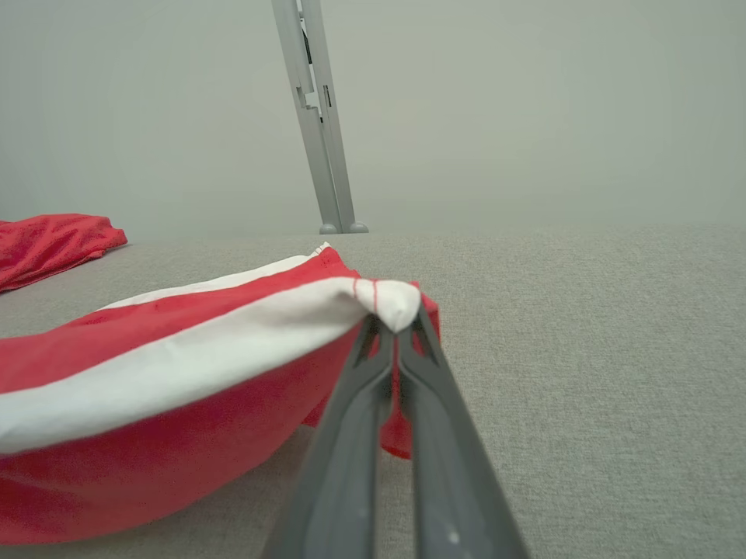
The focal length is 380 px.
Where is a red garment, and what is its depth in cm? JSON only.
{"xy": [0, 248], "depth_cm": 45.1}
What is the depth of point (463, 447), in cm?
6.2
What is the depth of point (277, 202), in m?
0.807
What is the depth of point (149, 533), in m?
0.204
